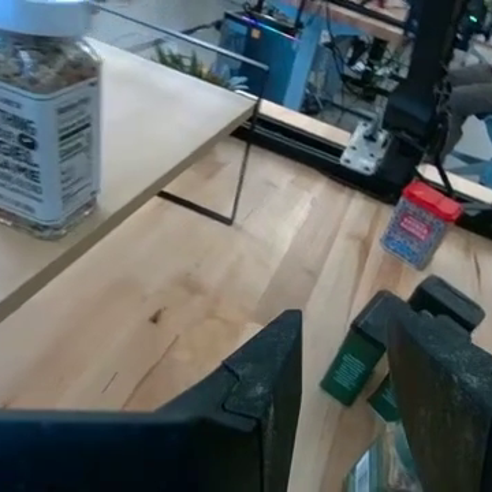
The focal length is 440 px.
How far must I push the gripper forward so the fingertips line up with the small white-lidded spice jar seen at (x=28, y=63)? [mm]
88 millimetres
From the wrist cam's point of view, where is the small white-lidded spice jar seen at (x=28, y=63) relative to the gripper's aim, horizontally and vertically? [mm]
Left 116 millimetres, up 65 millimetres
